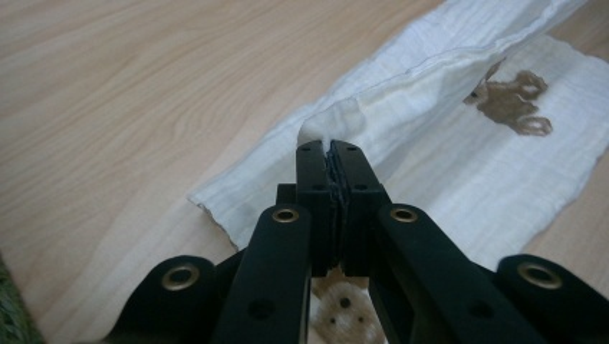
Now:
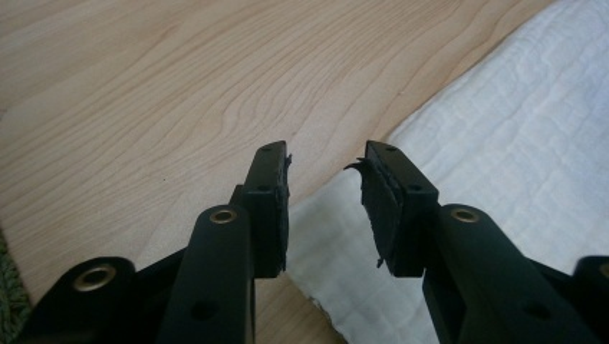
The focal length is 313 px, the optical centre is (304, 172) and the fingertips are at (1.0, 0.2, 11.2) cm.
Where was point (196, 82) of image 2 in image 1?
[152, 100]
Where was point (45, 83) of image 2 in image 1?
[22, 104]
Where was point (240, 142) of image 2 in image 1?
[187, 146]
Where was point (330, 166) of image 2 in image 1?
[255, 159]
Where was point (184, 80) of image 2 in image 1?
[142, 99]
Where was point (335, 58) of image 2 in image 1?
[267, 78]
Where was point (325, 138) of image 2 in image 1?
[255, 141]
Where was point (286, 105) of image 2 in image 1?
[226, 117]
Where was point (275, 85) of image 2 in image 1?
[217, 101]
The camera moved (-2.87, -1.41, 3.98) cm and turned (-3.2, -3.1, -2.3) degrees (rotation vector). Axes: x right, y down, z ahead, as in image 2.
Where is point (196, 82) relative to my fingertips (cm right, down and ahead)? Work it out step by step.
Same point in image 1: (152, 100)
Lens distortion: small
Corrected for the turn = (152, 100) rotated by (3.2, 3.1, 2.3) degrees = (174, 78)
Parallax in x = 174 - 196 = -22 px
Pixels from centre = 174 - 304 = -130 px
Depth = (focal length * move right - pixels from centre * move ahead) / parallax = (313 * (-2.87) - (-130) * 3.98) / (-22) = (-898.31 - (-517.4)) / (-22) = -380.91 / (-22) = 17.3 cm
Right of the camera = (x - centre x) * depth / focal length = (196 - 304) * 17.3 / 313 = -6.0 cm
Down from the camera = (y - centre y) * depth / focal length = (82 - 172) * 17.3 / 313 = -5.0 cm
Offset = (right, down, depth) - fingertips = (-6.0, -5.0, 17.3) - (1.0, 0.2, 11.2) = (-7.0, -5.2, 6.1) cm
Is that point where the fingertips would close? no
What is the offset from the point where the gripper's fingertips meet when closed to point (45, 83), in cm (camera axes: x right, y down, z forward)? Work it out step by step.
Same point in image 1: (22, 104)
Lens distortion: small
Corrected for the turn = (22, 104) rotated by (3.2, 3.1, 2.3) degrees = (51, 78)
Parallax in x = 51 - 45 = 6 px, too small to triangulate
Depth by eye ≈ 16.6 cm
Right of the camera ≈ -13.9 cm
Down from the camera ≈ -4.8 cm
Offset = (right, down, depth) - fingertips = (-13.9, -4.8, 16.6) - (1.0, 0.2, 11.2) = (-14.9, -5.0, 5.4) cm
Is that point where the fingertips would close? no
